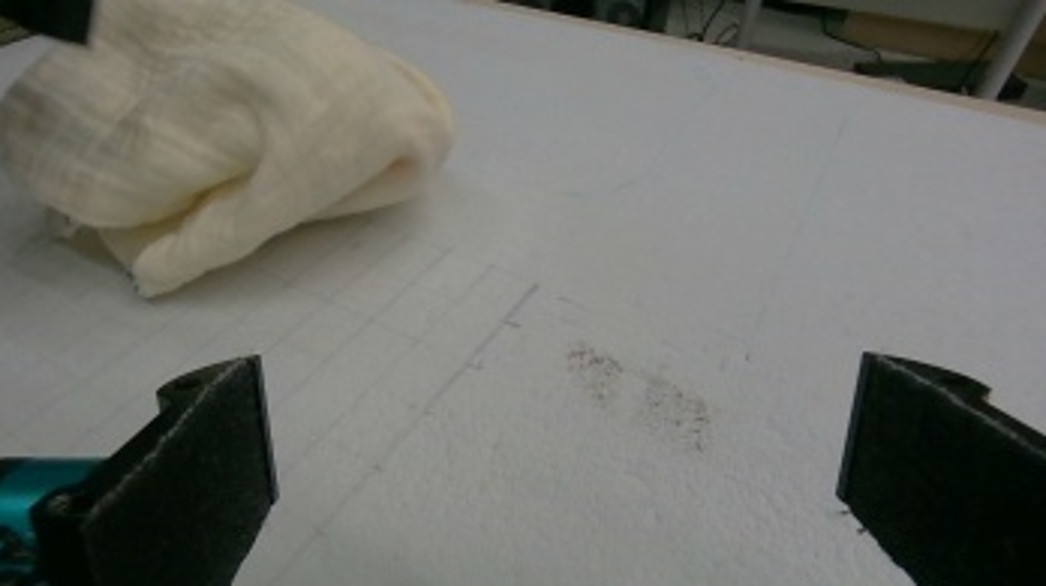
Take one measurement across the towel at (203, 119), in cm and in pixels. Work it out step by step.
Physical size ~ 12.6 cm
Opposite edges: (29, 188), (379, 51)
Apparent size = sqrt((379 - 29)**2 + (188 - 51)**2) = 376 px
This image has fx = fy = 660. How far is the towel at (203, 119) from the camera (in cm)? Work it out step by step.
Distance = focal length * physical size / apparent size = 660 * 12.6 / 376 = 22.1 cm
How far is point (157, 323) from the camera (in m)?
0.224
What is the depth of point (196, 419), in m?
0.076
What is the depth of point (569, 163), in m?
0.304
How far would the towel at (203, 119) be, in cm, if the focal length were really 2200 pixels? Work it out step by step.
Distance = focal length * physical size / apparent size = 2200 * 12.6 / 376 = 73.7 cm
